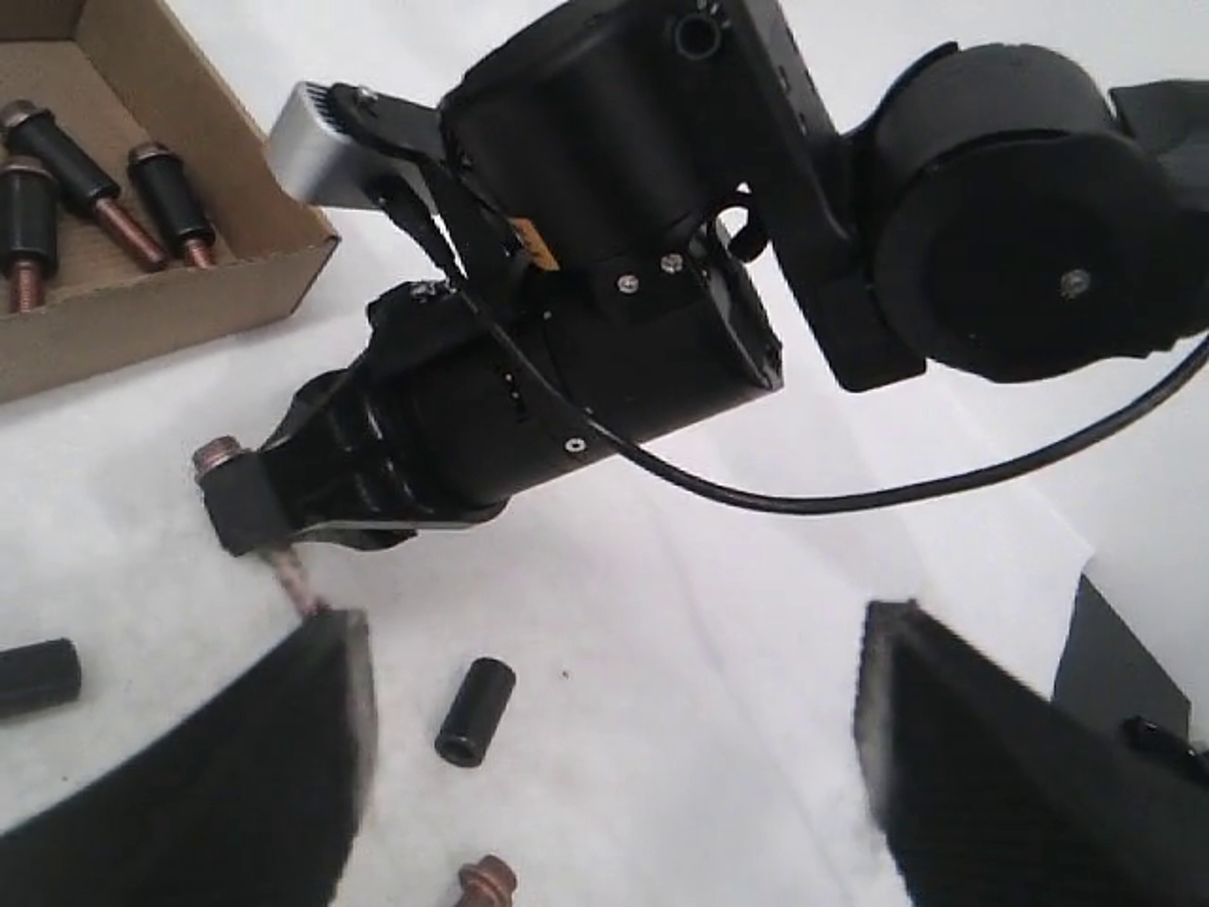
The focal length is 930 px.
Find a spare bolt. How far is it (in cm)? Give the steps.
Position in the image: (486, 879)
Opposite edges: (459, 880), (516, 880)
Size in pixels = 516 - 459 = 57 px
Actual size ≈ 1.7 cm
Distance = focal length · actual size / size in pixels = 930 · 1.7 / 57 = 27.7 cm
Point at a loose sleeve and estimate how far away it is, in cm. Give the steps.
Position in the image: (475, 711)
Opposite edges: (452, 764), (497, 660)
Size in pixels = √((497 - 452)² + (764 - 660)²) = 113 px
Actual size ≈ 3.6 cm
Distance = focal length · actual size / size in pixels = 930 · 3.6 / 113 = 29.6 cm
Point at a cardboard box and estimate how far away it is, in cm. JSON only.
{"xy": [191, 284], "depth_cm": 30.4}
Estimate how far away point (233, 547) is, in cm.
29.5
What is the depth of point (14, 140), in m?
0.332
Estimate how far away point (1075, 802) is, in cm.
7.3
